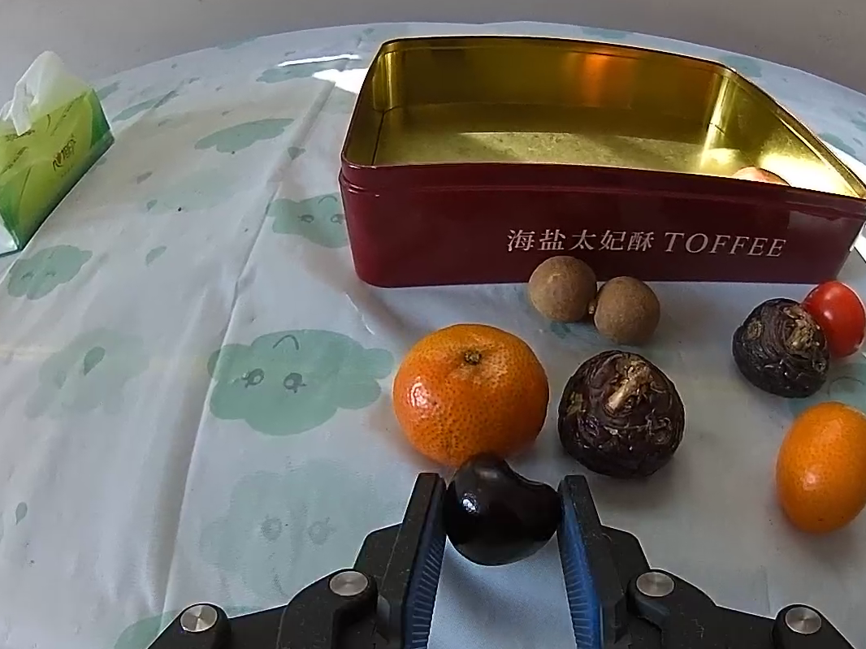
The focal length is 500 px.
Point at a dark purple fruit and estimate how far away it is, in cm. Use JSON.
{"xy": [620, 411], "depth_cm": 13.1}
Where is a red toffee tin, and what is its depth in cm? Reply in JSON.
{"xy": [598, 125], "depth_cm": 28.9}
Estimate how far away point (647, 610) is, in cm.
7.1
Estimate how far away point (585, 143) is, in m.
0.27
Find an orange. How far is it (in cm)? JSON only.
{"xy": [471, 389], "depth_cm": 12.3}
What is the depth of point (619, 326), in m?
0.16
